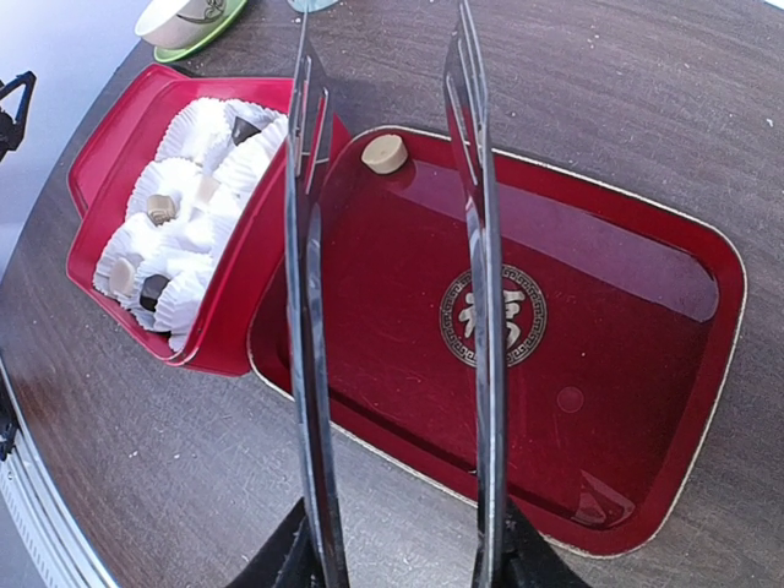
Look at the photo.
### What translation of the gripper, in its own frame, lands the fingertips on the dark red tray at (627,288)? A rough figure will do.
115 mm right / 12 mm up / 112 mm forward.

### Align with the chocolate at (153,287): left or right?
Left.

### Along the approach axis only, how far from the fingertips to the chocolate at (153,287)? A rough figure will do.
About 173 mm.

